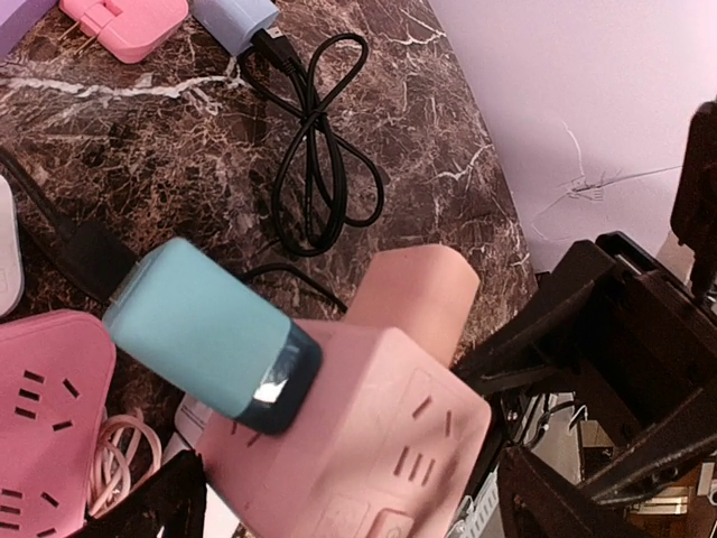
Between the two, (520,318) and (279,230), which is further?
(279,230)

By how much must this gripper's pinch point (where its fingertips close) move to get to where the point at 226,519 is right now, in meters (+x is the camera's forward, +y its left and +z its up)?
(0.038, 0.053, -0.048)

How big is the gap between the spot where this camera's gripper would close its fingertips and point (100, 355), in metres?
0.095

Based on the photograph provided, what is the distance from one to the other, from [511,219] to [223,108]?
41.7 cm

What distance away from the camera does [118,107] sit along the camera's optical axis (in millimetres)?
154

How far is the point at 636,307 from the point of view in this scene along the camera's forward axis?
0.118 m

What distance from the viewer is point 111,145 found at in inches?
5.95

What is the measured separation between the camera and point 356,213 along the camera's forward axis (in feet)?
0.874

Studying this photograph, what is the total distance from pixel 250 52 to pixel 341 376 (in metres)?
0.217

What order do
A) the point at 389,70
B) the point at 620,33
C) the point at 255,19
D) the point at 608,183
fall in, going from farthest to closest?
the point at 608,183
the point at 620,33
the point at 389,70
the point at 255,19

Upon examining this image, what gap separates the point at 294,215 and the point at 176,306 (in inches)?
6.38

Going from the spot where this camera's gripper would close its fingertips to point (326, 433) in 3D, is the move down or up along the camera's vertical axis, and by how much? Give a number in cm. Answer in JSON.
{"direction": "up", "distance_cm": 2.1}

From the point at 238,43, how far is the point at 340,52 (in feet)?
0.405

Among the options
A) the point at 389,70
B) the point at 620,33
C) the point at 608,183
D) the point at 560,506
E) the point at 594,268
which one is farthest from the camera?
the point at 608,183

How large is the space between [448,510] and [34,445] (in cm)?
13.3

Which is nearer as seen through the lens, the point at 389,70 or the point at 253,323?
the point at 253,323

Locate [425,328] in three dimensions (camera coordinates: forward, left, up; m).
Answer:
(0.107, -0.022, -0.016)

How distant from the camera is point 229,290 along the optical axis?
0.249ft

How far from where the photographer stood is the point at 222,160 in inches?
7.68

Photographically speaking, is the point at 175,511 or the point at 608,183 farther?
the point at 608,183

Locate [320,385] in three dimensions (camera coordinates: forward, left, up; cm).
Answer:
(8.2, 0.6, -2.5)

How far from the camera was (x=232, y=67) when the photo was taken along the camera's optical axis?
0.207 m

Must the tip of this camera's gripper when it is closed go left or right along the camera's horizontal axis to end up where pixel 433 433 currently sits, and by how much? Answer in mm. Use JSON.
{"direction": "right", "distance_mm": 19}

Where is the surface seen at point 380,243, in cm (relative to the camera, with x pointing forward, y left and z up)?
(28.0, -2.3, 2.0)

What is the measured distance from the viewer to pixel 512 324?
4.75 inches

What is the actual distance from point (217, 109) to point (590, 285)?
0.204 m

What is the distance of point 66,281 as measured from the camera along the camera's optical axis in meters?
0.131
